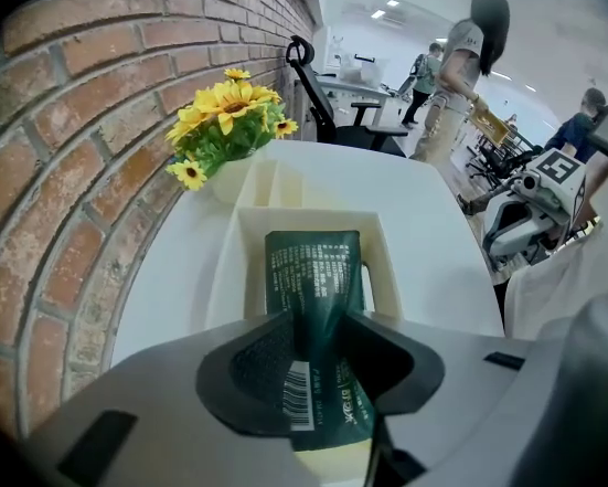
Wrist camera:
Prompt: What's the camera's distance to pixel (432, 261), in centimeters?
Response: 22.1 cm

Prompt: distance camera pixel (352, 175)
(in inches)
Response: 12.5 in

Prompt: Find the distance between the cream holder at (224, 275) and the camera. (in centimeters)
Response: 10.6 cm

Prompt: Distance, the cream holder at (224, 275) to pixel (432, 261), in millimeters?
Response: 280 mm

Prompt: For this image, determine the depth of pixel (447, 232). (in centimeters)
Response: 25.2 cm

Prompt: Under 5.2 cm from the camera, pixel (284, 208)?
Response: No

